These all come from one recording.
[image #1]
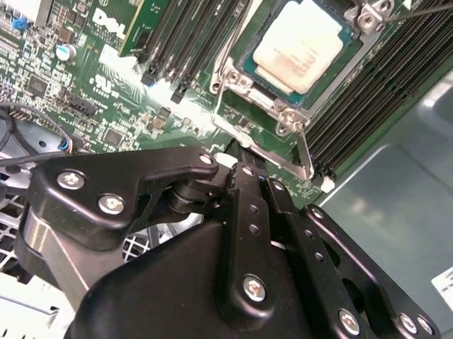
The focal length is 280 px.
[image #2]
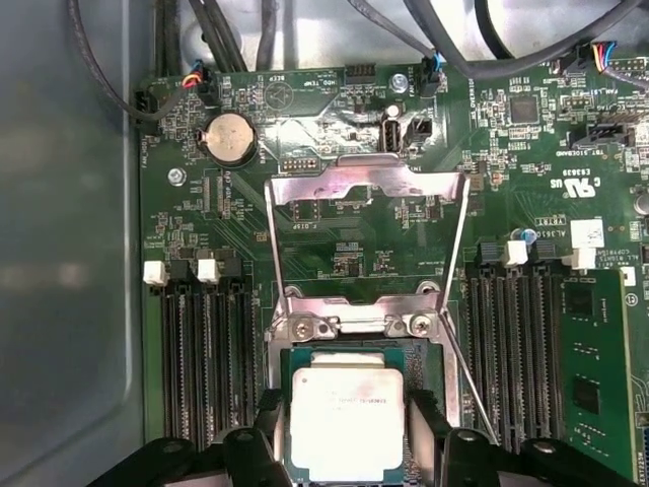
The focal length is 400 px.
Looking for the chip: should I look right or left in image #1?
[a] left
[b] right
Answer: a
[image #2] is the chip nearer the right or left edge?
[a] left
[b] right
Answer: b
